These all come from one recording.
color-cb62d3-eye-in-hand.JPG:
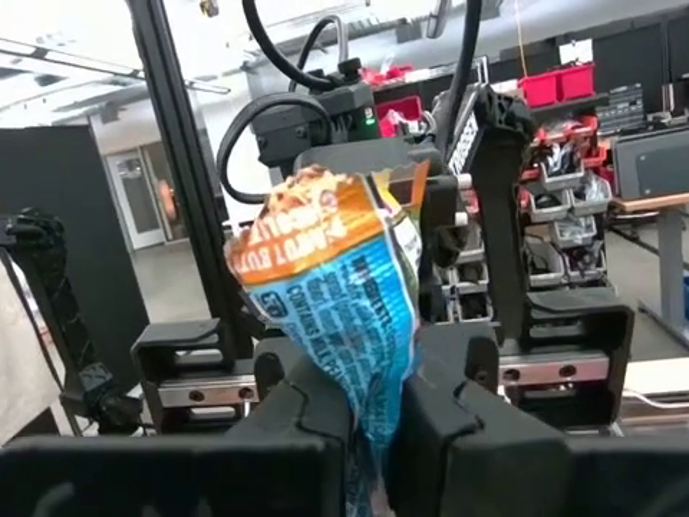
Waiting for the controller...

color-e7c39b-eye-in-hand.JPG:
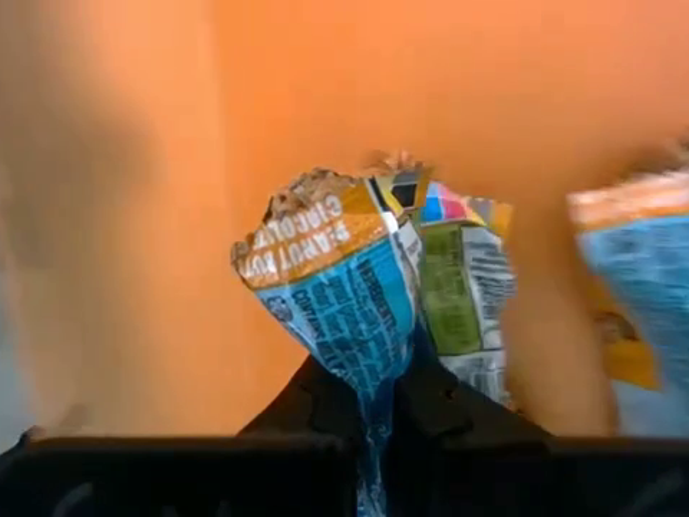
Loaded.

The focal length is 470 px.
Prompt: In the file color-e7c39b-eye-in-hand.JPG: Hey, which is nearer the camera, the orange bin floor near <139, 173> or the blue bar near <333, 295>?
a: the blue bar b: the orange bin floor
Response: a

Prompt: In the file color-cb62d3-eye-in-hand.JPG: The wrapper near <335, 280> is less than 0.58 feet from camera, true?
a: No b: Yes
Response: b

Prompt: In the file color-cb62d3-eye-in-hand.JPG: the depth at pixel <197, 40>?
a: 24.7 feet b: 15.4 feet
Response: b

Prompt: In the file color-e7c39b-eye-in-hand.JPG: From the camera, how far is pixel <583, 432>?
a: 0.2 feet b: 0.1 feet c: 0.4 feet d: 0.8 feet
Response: c

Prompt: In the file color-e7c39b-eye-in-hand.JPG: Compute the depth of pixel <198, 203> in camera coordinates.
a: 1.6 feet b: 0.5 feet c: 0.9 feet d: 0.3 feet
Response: b

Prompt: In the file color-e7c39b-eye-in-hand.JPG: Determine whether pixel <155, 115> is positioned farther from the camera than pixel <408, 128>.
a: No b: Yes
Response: b

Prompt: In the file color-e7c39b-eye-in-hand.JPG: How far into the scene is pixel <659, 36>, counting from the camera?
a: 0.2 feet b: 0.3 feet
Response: b

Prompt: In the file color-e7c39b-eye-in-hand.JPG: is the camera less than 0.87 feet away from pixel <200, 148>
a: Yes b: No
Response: a

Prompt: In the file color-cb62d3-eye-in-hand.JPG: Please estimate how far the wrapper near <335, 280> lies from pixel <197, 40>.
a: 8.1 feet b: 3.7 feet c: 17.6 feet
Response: c

